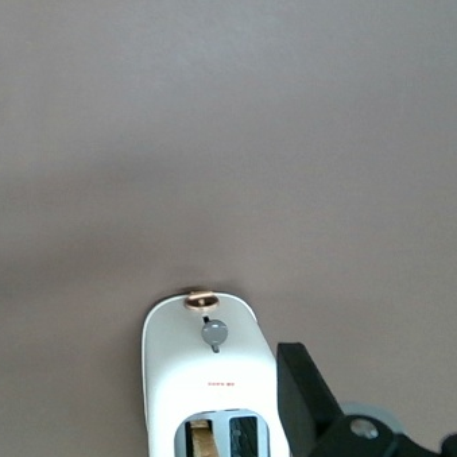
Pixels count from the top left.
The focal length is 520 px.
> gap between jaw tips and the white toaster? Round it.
Around 0.36 m to the white toaster.
